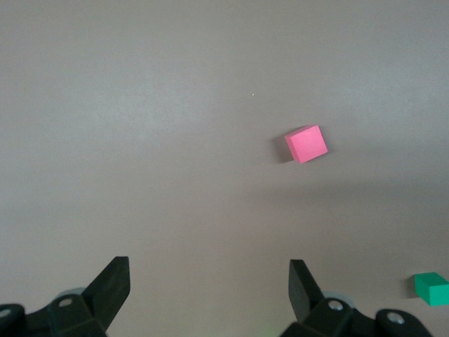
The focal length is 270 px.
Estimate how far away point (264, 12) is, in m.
0.562
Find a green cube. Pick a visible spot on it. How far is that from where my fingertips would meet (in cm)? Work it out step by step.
Where the fingertips would meet: pixel (209, 274), depth ≈ 16.4 cm
Green cube: pixel (431, 286), depth ≈ 60.5 cm
Ahead = object depth − fingertip depth = 60.5 − 16.4 = 44.1 cm
Right of the fingertips ≈ 46.8 cm
Down from the fingertips ≈ 19.4 cm
Distance = √(ahead² + right² + down²) = √(44.1² + 46.8² + 19.4²) = 67.2 cm
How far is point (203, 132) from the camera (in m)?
0.604
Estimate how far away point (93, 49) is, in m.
0.580
